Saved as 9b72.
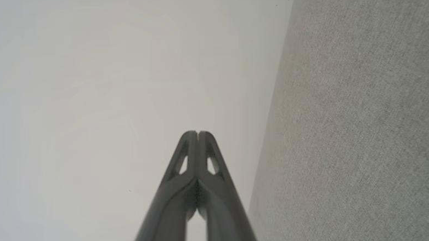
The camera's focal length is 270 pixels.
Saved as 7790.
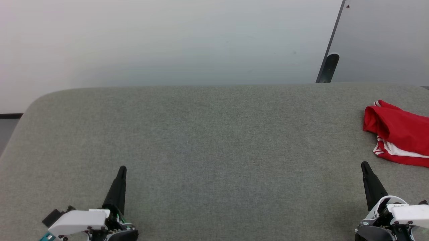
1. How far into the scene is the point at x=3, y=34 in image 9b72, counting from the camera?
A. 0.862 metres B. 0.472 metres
B
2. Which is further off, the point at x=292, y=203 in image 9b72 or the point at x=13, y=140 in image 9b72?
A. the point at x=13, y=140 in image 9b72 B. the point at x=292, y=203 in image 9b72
A
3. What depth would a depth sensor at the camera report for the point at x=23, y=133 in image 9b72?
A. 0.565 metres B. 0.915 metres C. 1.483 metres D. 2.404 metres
A
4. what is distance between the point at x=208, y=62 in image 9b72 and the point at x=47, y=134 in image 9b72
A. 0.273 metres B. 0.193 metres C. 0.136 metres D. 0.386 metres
D
